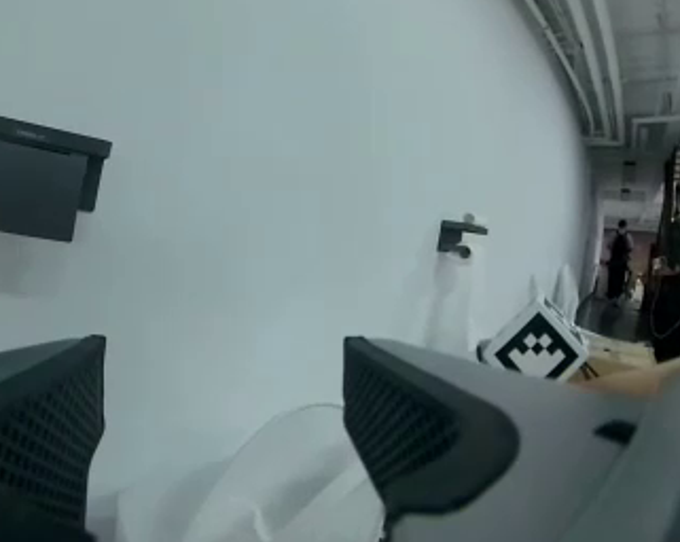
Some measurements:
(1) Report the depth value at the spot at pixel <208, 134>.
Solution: Roughly 0.457 m.
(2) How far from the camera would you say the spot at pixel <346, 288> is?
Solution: 0.781 m from the camera.
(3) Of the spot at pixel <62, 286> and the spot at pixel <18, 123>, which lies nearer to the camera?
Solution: The closer one is the spot at pixel <18, 123>.
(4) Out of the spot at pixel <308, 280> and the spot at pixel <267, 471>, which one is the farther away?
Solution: The spot at pixel <308, 280> is further away.
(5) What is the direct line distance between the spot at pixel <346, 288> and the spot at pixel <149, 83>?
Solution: Estimated: 0.600 m.
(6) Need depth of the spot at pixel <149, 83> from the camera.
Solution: Maybe 0.363 m.
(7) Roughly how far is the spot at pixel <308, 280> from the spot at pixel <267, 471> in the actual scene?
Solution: About 0.396 m, straight-line.
